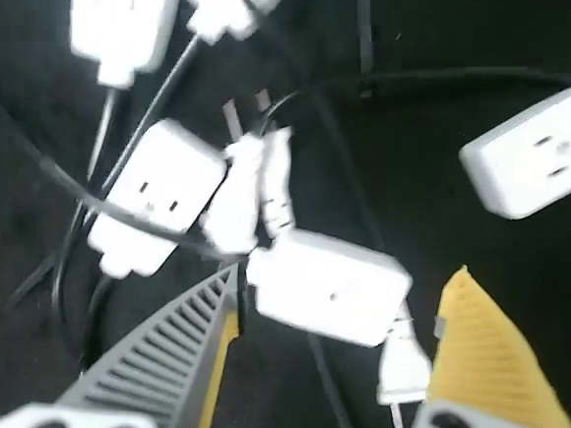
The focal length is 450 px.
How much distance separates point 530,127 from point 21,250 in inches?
7.80

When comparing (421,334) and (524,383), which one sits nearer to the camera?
(524,383)

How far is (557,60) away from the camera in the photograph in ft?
0.56

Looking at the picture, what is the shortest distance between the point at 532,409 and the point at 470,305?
0.107 ft

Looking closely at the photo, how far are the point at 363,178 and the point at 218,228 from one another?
60mm

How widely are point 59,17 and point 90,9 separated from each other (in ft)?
0.09

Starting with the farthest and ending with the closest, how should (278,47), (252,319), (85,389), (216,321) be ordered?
(252,319) → (278,47) → (216,321) → (85,389)

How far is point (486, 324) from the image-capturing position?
0.10 metres

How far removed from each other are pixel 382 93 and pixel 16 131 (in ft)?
0.46

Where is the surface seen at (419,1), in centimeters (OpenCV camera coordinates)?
(4.8, -7.7, 16.4)

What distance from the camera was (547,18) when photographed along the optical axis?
0.549ft

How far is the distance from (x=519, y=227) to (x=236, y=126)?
0.12 m

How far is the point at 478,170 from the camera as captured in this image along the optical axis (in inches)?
6.64

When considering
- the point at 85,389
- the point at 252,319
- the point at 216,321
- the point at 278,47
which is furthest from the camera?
the point at 252,319

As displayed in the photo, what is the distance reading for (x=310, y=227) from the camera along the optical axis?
0.18 m

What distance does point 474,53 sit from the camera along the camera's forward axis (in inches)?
6.65

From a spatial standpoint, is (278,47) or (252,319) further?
(252,319)

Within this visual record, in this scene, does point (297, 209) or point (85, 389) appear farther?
point (297, 209)

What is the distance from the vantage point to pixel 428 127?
17.4 cm

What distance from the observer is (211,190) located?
0.16 m

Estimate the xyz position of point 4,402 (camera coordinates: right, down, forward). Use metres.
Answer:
(-0.123, 0.083, 0.191)

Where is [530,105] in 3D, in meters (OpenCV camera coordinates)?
(0.092, -0.041, 0.173)

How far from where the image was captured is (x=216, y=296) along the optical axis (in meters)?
0.11
